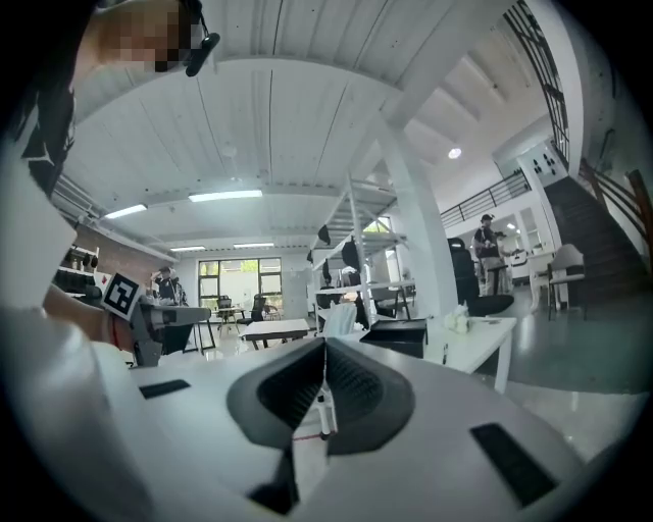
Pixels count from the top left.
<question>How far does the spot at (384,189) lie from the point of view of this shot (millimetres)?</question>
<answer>~1336 millimetres</answer>
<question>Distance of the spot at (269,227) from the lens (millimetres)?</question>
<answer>~4137 millimetres</answer>
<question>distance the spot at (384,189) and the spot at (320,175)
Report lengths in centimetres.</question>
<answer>~150.7 centimetres</answer>
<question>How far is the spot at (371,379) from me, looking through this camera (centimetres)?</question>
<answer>~6.2 centimetres</answer>
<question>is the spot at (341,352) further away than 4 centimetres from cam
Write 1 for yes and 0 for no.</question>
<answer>1</answer>
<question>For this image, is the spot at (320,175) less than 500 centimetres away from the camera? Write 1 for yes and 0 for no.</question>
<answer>1</answer>
